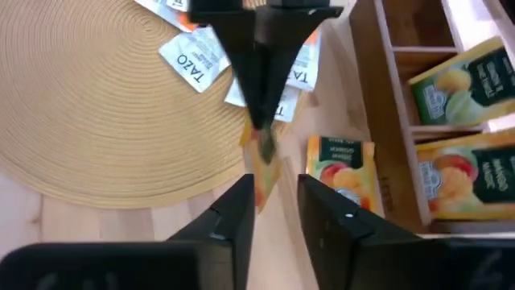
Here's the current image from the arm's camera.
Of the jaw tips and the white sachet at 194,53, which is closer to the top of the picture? The white sachet at 194,53
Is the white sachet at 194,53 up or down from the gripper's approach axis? Up
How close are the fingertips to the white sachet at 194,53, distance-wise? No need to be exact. Approximately 20 cm
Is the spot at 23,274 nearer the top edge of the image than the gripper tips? No
